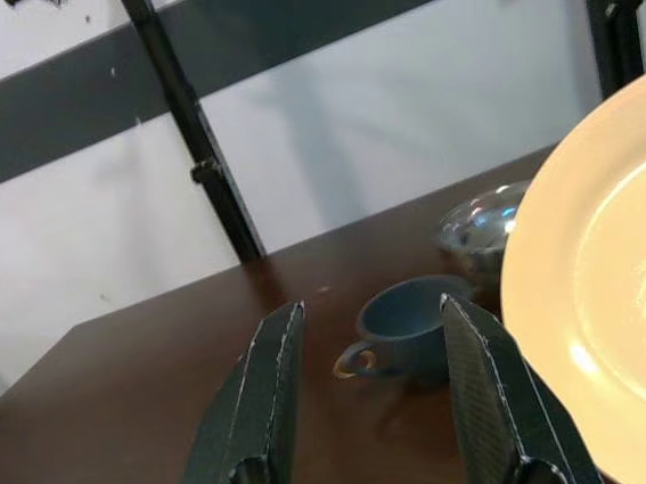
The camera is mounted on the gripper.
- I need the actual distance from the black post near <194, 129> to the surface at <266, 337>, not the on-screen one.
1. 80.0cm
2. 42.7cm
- 1.
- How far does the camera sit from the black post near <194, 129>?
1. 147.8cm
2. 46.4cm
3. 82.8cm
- 3.
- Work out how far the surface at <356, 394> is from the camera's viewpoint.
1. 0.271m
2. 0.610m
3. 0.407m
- 3.
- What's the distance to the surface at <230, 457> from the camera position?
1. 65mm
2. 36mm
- 1.
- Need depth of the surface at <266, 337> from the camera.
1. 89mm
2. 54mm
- 1.
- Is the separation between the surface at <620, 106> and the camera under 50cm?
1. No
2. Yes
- 2.
